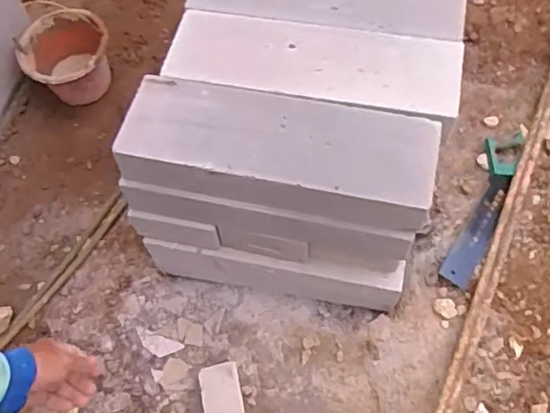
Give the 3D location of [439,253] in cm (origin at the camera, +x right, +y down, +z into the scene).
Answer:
(41.1, 11.9, 144.5)

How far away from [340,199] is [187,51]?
469 millimetres

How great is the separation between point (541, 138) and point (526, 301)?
0.494m

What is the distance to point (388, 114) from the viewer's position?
3.658 feet

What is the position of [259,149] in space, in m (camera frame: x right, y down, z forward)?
(-0.029, -0.107, 1.079)

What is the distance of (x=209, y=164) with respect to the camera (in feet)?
3.485

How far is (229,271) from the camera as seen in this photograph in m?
1.379

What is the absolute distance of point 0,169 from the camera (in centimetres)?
179.2

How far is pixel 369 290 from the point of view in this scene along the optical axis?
1323 millimetres

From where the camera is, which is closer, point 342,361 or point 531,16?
point 342,361

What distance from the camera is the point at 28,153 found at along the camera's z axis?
1.811 m

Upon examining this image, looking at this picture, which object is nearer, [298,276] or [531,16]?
[298,276]

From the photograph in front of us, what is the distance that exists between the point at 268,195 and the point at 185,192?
0.175 meters

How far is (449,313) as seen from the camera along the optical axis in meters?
1.361

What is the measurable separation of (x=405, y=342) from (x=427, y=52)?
658 millimetres

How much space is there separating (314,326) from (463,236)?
1.435 ft

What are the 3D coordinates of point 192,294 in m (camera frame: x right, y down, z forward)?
(-0.220, 0.235, 1.518)

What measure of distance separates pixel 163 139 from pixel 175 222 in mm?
221

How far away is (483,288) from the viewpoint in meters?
1.371

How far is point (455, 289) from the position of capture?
1.389 meters

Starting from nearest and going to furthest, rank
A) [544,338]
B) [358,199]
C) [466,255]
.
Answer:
[358,199] → [544,338] → [466,255]

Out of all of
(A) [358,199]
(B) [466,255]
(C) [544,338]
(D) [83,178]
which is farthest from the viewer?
(D) [83,178]
